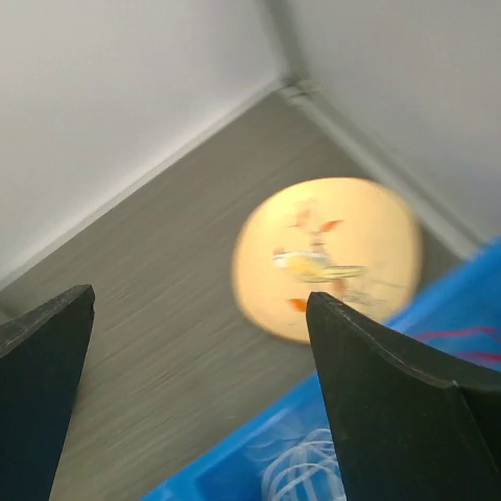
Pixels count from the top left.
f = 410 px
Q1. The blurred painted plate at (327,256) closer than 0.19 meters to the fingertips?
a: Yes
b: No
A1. b: No

